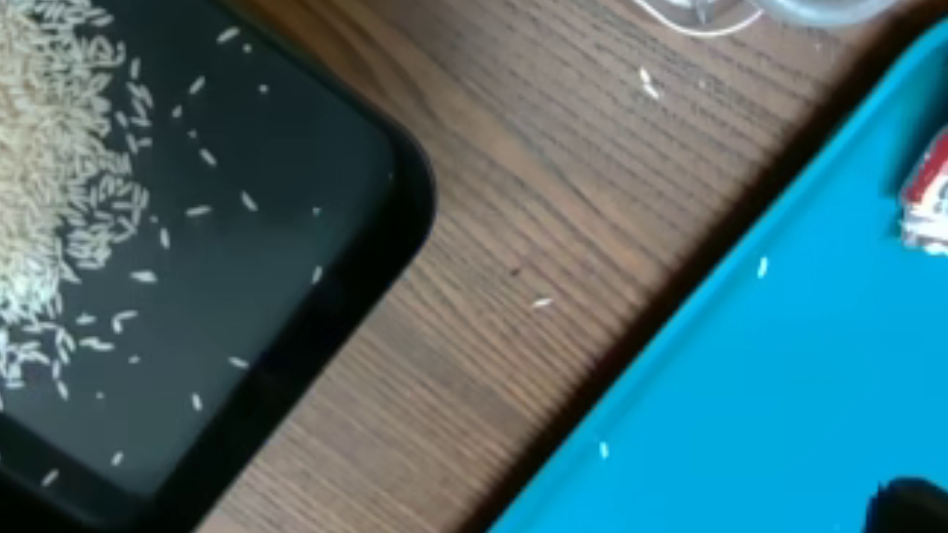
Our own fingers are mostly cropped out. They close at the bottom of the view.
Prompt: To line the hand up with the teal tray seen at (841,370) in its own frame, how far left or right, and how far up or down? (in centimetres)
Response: right: 14.1, down: 12.1

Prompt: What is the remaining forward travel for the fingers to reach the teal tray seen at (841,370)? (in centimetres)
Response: 18.1

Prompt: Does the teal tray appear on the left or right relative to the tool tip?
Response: right

